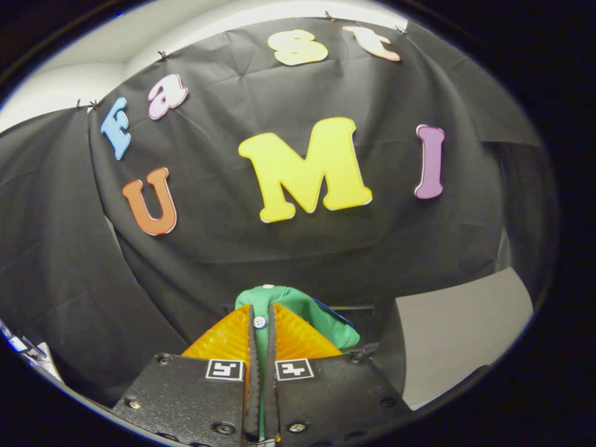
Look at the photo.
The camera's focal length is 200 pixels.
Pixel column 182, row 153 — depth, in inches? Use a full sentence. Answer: The depth of pixel column 182, row 153 is 23.3 inches.
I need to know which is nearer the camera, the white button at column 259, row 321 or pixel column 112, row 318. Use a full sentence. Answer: Checking the white button at column 259, row 321 against pixel column 112, row 318, the one with less depth is the white button at column 259, row 321.
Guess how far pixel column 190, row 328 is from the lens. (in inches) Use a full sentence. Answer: Pixel column 190, row 328 lies at roughly 35.1 inches from the camera.
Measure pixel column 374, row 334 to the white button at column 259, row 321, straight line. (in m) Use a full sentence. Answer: The direct distance between pixel column 374, row 334 and the white button at column 259, row 321 works out to 1.070 meters.
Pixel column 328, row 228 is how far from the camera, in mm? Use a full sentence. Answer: From the viewpoint of this photo, pixel column 328, row 228 is 659 millimeters away.
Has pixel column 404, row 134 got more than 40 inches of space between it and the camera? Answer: Nope
